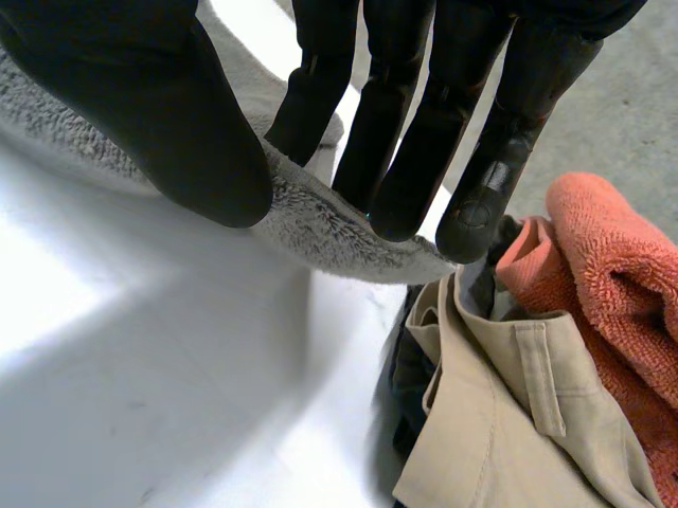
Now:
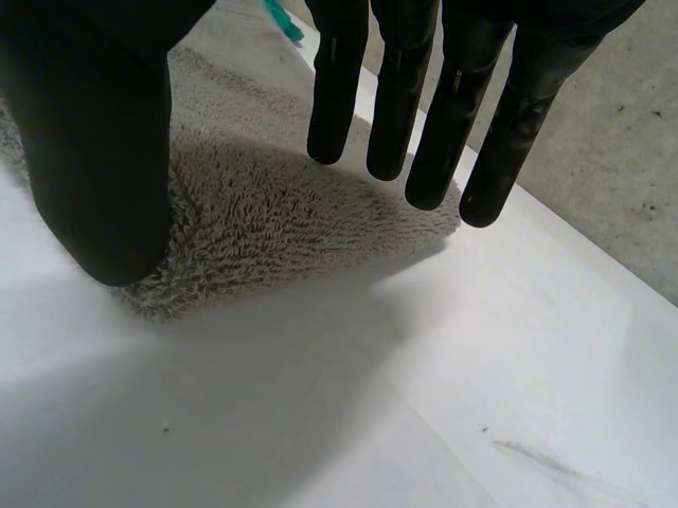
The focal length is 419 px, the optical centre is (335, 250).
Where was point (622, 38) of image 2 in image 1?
out of view
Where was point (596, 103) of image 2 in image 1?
out of view
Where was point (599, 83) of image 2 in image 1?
out of view
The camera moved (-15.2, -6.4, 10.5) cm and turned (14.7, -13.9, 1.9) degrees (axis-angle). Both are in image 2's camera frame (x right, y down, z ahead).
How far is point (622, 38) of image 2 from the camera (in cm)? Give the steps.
Same point in image 1: out of view, so can't triangulate
Depth by eye ≈ 52.8 cm
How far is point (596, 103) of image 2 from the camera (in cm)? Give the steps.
Same point in image 1: out of view, so can't triangulate
Depth by eye ≈ 55.4 cm
